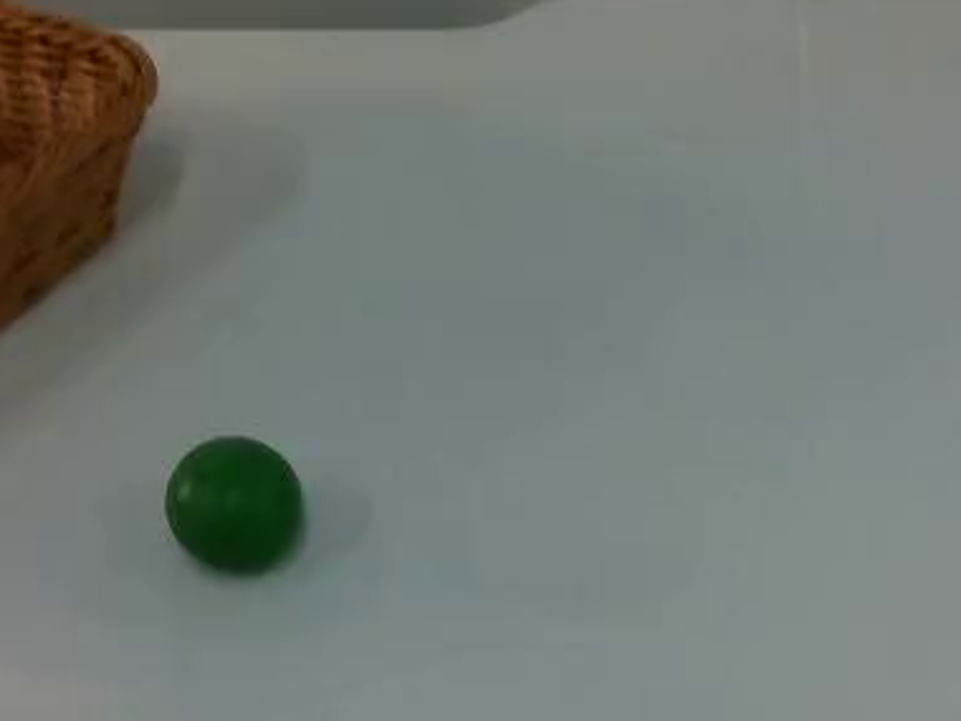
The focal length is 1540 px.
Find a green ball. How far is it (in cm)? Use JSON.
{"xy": [233, 504], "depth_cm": 49.0}
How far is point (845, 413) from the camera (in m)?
0.55
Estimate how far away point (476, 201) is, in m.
0.64
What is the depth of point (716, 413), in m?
0.56
